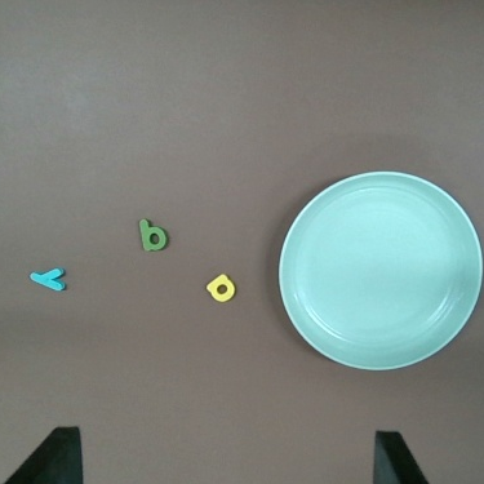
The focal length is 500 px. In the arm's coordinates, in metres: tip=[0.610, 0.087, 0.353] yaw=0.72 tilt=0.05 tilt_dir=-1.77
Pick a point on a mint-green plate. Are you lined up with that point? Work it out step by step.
Mint-green plate: at (382, 271)
Spot straight below the gripper: (265, 267)
Error right in the image ~ 0.119 m
Error up in the image ~ -0.004 m
Image right, in the arm's axes = (cos(yaw), sin(yaw)) = (cos(0.72), sin(0.72)) = (0.752, 0.659)
Image up, in the arm's axes = (-sin(yaw), cos(yaw)) = (-0.659, 0.752)
Move = error right * image right + error up * image up = 0.119 * (0.752, 0.659) + (-0.004) * (-0.659, 0.752) = (0.092, 0.075) m
New position = tip + move = (0.610, 0.087) + (0.092, 0.075) = (0.702, 0.162) m
Length of the move = sqrt(0.092**2 + 0.075**2) = 0.119 m
Lined up (within 0.02 m)? 0.119 >= 0.02, so no
